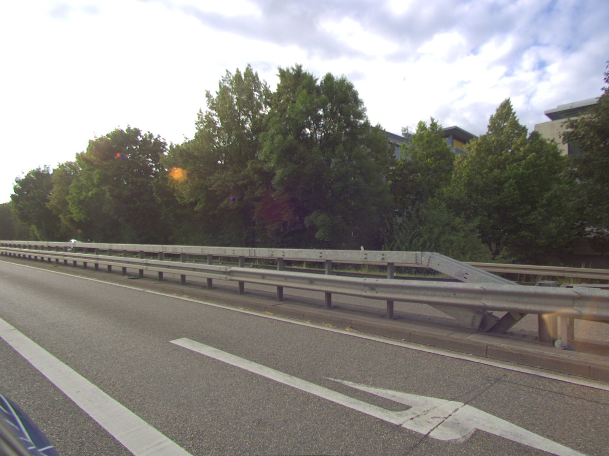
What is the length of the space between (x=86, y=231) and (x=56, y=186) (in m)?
6.87

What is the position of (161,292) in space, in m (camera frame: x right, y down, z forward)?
(-3.61, 1.58, 9.77)

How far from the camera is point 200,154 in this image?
27.2 m

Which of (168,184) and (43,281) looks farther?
(168,184)

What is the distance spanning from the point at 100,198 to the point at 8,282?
3026cm

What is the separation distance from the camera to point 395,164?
31.6 metres

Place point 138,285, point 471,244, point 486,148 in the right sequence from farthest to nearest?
point 486,148, point 471,244, point 138,285

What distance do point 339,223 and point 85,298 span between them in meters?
14.2

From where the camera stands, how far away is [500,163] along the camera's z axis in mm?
23643

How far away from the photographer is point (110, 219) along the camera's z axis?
1734 inches

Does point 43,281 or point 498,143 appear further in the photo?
point 498,143

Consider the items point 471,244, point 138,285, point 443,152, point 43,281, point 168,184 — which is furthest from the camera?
point 443,152

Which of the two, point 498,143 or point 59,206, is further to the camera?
point 59,206

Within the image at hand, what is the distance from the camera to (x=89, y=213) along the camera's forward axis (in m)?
43.3

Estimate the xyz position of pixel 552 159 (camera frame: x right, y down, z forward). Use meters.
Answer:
(15.65, -4.22, 23.40)

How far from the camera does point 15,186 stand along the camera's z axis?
62.9m

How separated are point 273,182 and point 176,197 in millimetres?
9618

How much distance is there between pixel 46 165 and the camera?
63.4m

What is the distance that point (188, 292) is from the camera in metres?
9.20

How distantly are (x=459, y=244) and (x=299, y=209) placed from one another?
35.2ft

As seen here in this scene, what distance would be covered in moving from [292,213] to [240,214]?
242 inches

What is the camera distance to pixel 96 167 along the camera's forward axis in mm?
41885

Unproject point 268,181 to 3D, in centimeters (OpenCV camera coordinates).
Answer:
(-221, -280, 2372)
